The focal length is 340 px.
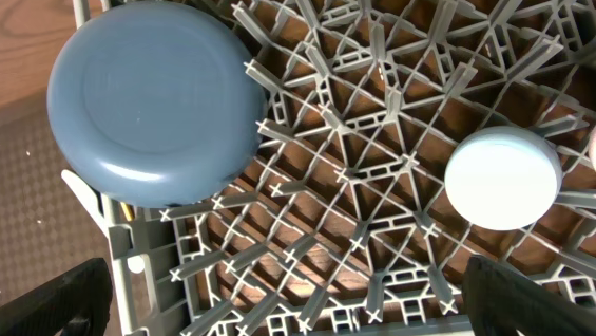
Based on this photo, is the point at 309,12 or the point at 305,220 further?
the point at 305,220

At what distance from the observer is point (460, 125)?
0.320 m

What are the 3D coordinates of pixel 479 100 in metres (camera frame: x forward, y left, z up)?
(0.314, -0.166, 0.061)

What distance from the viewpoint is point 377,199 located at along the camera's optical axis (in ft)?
1.104

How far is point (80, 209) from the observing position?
430 millimetres

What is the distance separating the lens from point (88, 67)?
0.278 metres

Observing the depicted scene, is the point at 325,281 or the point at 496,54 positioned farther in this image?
the point at 325,281

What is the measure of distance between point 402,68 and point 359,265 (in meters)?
0.196

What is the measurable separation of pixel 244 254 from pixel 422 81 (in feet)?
0.759

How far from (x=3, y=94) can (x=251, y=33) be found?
1.332 feet

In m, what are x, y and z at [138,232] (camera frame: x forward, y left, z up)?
(0.331, 0.156, -0.063)

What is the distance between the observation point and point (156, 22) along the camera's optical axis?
29.4 cm

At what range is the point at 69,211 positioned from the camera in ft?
1.426

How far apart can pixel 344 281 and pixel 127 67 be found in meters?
0.283

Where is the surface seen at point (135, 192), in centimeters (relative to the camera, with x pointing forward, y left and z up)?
(28.6, 13.8, -2.1)

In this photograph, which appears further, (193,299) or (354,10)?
(193,299)

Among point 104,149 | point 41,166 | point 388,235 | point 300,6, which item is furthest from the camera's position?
point 41,166

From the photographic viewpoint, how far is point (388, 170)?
32.8cm

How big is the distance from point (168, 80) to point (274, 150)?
12.8 cm

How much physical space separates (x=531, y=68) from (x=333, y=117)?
0.160 m

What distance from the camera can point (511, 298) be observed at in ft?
0.243

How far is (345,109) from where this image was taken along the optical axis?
0.342 meters

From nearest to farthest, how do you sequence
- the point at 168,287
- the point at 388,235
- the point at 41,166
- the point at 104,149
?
the point at 104,149 < the point at 388,235 < the point at 168,287 < the point at 41,166
